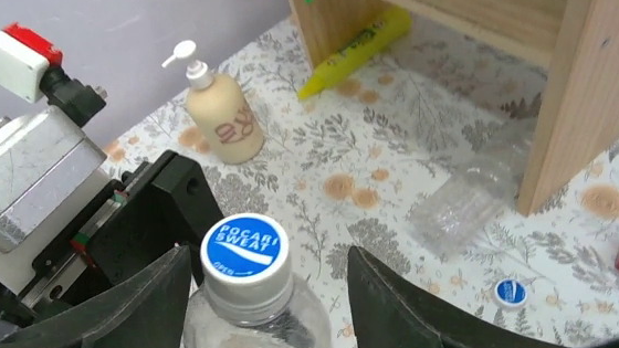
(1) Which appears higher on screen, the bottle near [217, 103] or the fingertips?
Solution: the bottle near [217, 103]
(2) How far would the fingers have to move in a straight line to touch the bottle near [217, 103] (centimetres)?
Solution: 44.1
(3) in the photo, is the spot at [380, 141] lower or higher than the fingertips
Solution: higher
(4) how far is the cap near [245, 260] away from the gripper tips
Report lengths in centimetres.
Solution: 1.5
